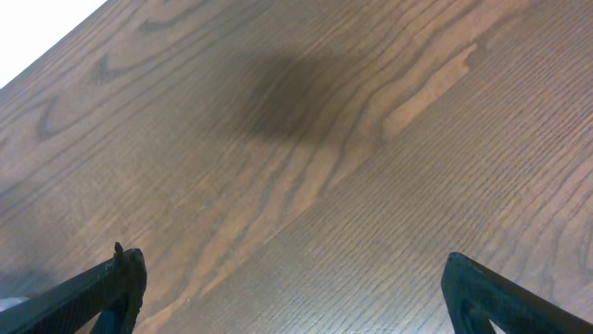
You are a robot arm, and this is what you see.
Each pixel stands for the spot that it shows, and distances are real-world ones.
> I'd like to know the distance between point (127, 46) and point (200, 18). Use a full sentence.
The Euclidean distance from point (127, 46) to point (200, 18) measures 0.092 m.
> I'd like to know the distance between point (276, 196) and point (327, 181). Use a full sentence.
The Euclidean distance from point (276, 196) to point (327, 181) measures 0.049 m.
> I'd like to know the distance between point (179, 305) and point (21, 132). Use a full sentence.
The Euclidean distance from point (179, 305) to point (21, 132) measures 0.275 m.
